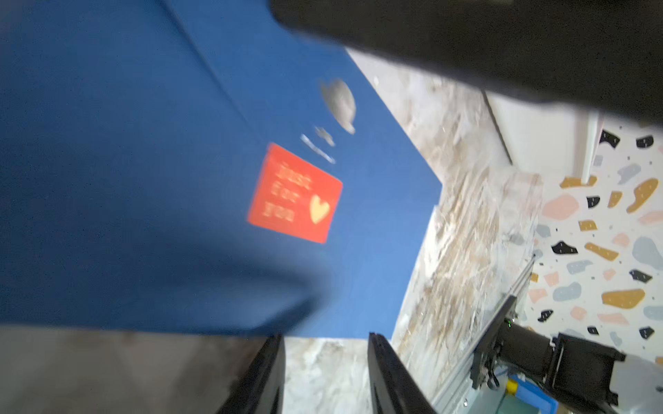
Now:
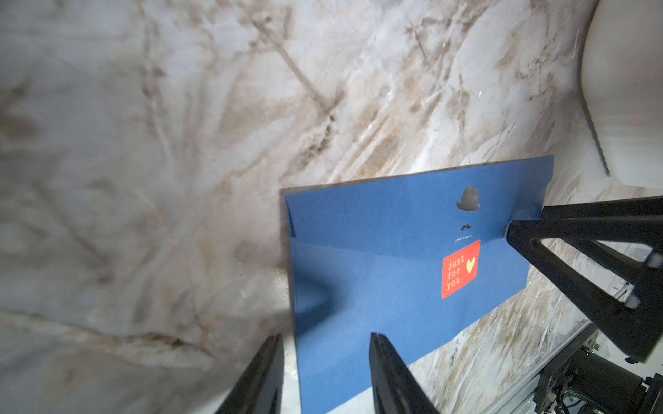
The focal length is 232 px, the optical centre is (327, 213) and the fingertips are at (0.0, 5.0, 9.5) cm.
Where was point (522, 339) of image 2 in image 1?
[454, 328]
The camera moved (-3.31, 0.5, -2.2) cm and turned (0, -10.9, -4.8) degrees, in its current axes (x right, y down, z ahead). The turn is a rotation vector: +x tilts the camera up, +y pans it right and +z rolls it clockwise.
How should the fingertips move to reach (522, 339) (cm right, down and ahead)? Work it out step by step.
In image 1: (454, 328)
Lens distortion: small
Without the rotation = (454, 328) rotated by (0, 10.9, 4.8) degrees = (507, 357)
Parallax in y = 357 - 339 = 18 px
Pixels from centre = 357 - 213 = 144 px
Depth = (focal length * move down - pixels from centre * move ahead) / parallax = (232 * 0.5 - 144 * (-2.2)) / 18 = (116 - (-316.8)) / 18 = 432.8 / 18 = 24.0 cm
Right of the camera ≈ 20.2 cm
Down from the camera ≈ 12.1 cm
Offset = (right, down, depth) - fingertips = (20.2, 12.1, 24.0) - (0.0, 5.0, 9.5) = (20.2, 7.1, 14.5) cm
Would closing now pinch that exact spot? no
